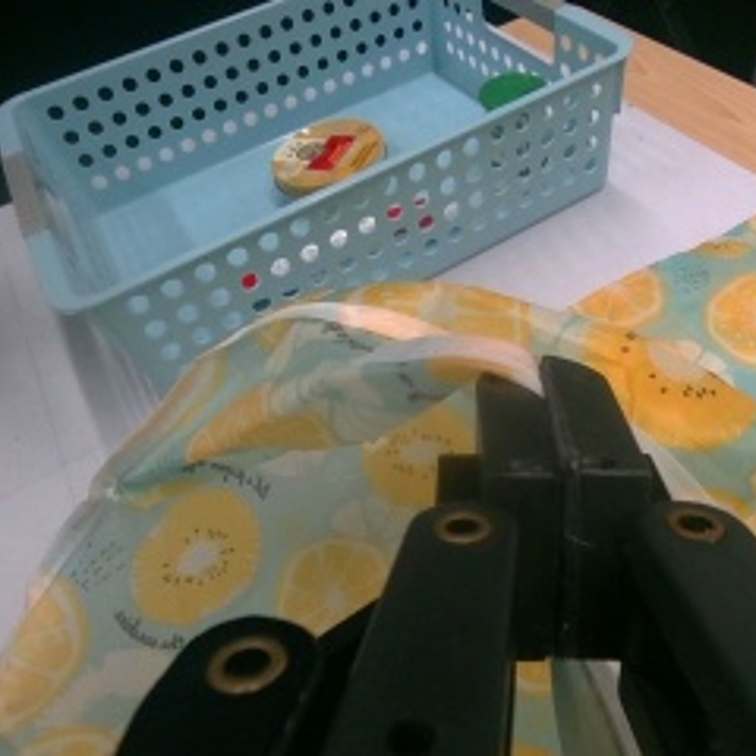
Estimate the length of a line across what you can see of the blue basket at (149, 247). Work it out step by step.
Actual span ~ 29.0 cm
Edge pixels: (33, 263), (627, 44)
Span in the image = sqrt((627 - 33)**2 + (263 - 44)**2) = 633 px
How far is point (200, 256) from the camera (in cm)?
27.9
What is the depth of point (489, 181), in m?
0.344
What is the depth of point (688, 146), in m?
0.415
